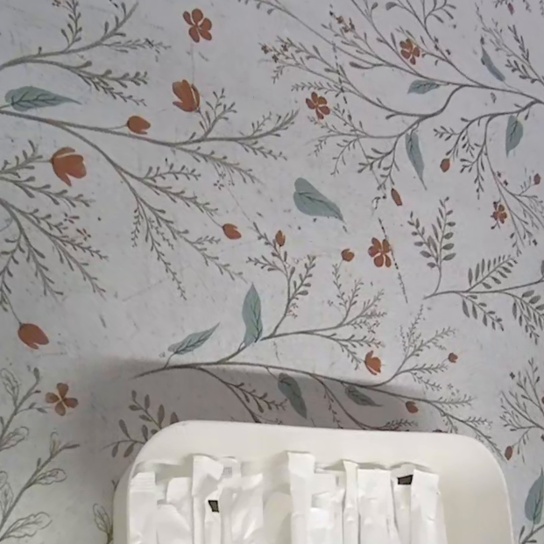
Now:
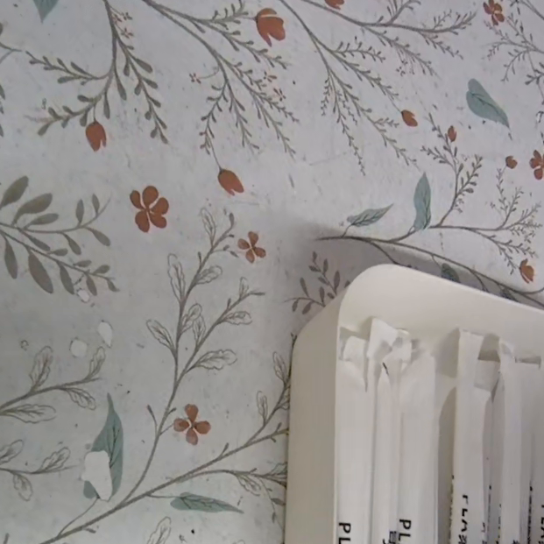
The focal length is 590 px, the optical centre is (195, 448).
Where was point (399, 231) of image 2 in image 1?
[228, 350]
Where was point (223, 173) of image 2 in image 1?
[24, 328]
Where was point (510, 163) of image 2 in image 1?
[346, 256]
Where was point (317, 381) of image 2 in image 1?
[128, 542]
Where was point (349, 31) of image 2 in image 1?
[158, 155]
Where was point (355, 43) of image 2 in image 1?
[165, 165]
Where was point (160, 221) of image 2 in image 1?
out of view
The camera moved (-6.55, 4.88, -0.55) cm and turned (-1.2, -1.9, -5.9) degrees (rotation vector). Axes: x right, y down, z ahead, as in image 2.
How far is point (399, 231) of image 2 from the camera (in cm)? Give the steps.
Match in image 1: (228, 350)
Lens distortion: small, but non-square pixels can throw off triangulation
Depth ≈ 27.2 cm
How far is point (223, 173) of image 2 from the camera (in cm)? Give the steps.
Match in image 1: (24, 328)
Lens distortion: small, but non-square pixels can throw off triangulation
Depth ≈ 23.7 cm
